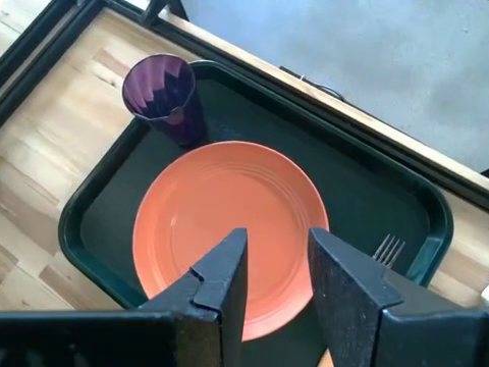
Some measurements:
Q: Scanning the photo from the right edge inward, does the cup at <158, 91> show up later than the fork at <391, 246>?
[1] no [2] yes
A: [2] yes
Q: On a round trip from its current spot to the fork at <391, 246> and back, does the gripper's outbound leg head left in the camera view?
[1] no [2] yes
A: [1] no
